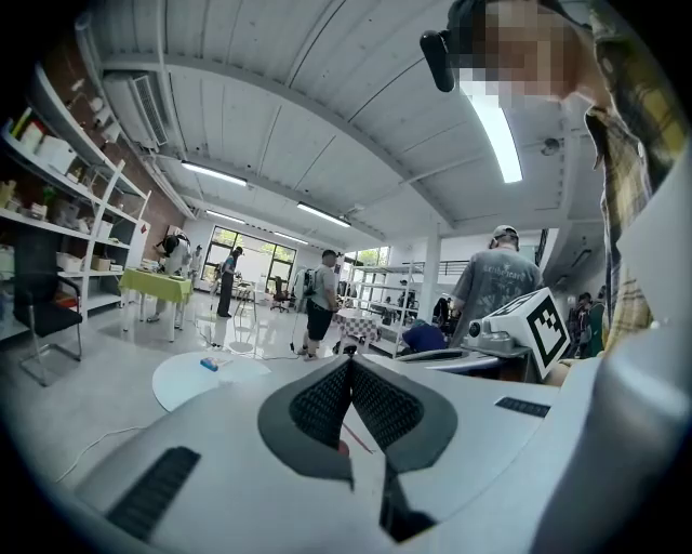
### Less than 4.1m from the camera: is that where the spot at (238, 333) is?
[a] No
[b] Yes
[b]

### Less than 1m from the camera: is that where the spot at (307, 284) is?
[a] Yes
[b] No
[b]

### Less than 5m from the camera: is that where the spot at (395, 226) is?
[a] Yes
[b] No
[a]

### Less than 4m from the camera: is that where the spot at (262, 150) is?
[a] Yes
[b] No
[a]

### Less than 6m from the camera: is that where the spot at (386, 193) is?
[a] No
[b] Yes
[b]

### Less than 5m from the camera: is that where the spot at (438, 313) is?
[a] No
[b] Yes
[b]

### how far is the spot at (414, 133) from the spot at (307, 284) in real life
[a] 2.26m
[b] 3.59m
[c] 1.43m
[a]

